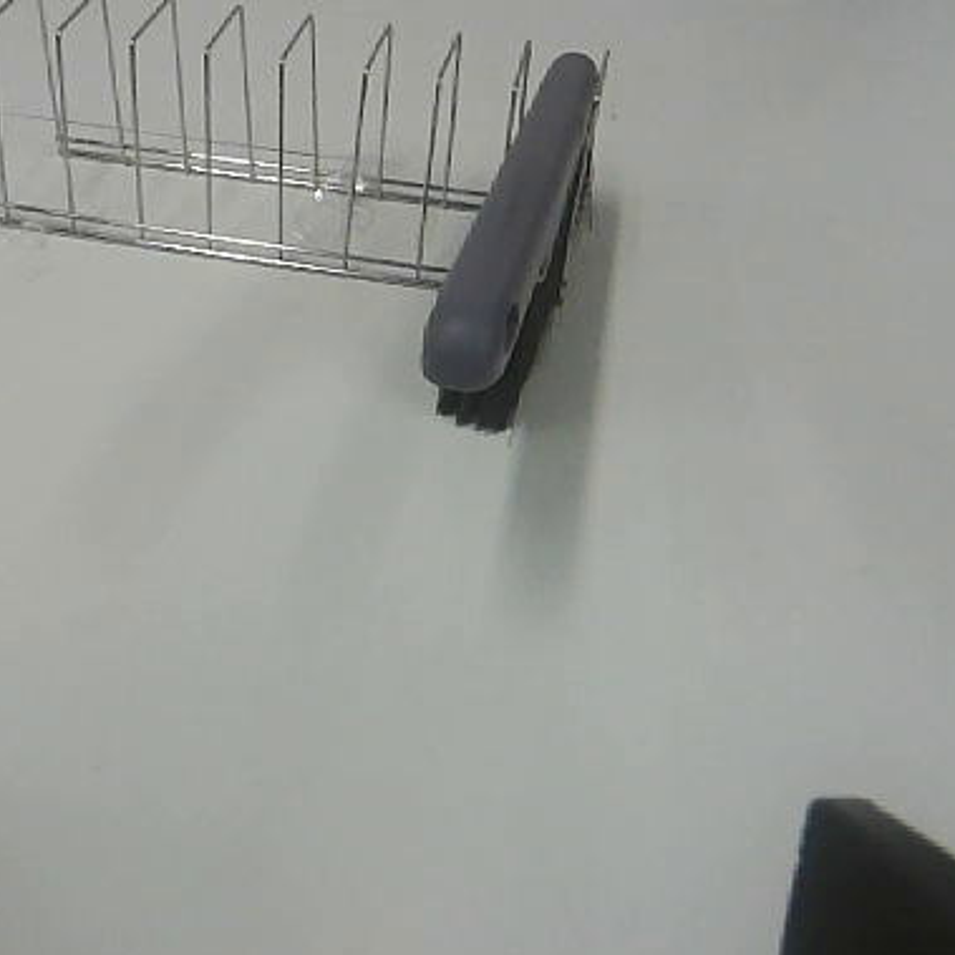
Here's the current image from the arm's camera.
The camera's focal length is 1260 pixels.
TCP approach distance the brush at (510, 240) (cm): 37
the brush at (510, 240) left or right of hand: right
